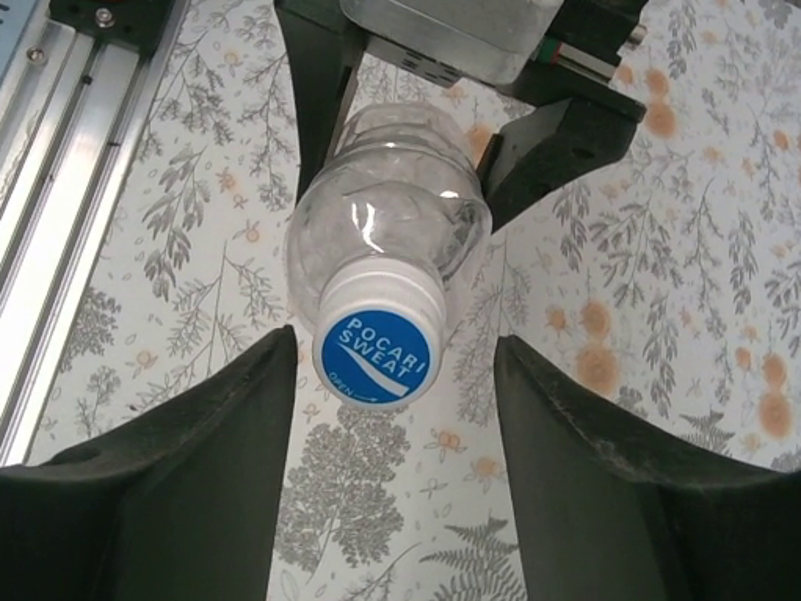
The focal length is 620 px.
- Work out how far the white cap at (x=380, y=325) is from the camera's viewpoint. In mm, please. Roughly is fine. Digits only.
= 133
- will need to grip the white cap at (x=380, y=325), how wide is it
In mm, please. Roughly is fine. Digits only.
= 28
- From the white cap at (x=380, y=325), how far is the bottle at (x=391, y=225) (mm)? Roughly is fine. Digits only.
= 37
